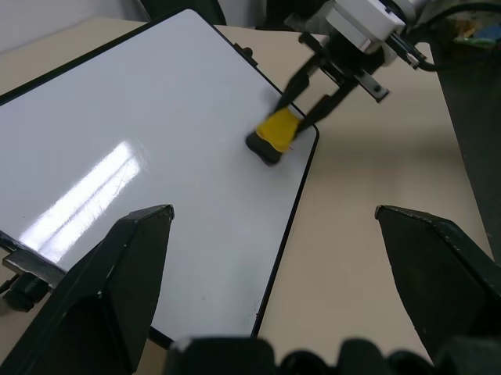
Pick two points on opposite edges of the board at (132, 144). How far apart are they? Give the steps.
Actual size ≈ 19.8 cm
Edges: (35, 85), (285, 237)
Size in the image = √((285 − 35)² + (237 − 85)²) = 293 px
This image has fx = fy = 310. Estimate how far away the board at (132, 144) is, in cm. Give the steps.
Distance from the camera = focal length × actual size ÷ size in the image = 310 × 19.8 ÷ 293 = 20.9 cm
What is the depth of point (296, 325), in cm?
20.9
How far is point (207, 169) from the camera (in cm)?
23.3
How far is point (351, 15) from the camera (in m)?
0.21
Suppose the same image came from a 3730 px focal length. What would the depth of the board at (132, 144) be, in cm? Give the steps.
Distance from the camera = focal length × actual size ÷ size in the image = 3730 × 19.8 ÷ 293 = 252.1 cm
